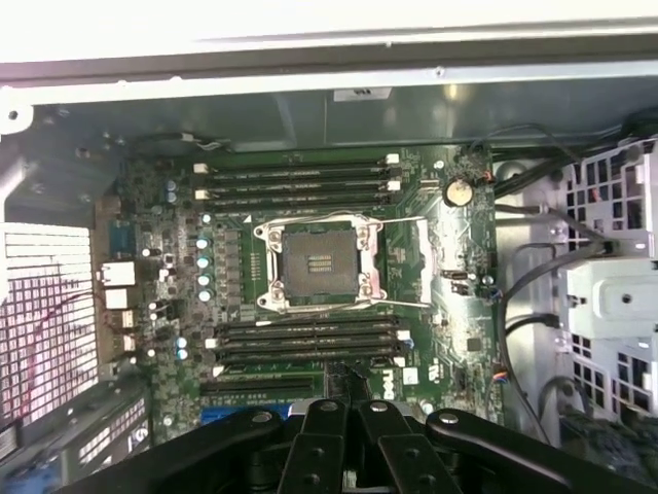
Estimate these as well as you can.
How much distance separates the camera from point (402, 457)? 8.1 centimeters
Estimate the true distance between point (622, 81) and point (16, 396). 33.6 centimeters
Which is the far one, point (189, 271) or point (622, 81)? Point (189, 271)
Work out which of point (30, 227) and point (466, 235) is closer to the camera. Point (30, 227)
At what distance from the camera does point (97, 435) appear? 24.9 centimeters
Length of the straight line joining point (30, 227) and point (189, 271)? 11.5 centimeters
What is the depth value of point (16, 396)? 20.7 centimeters
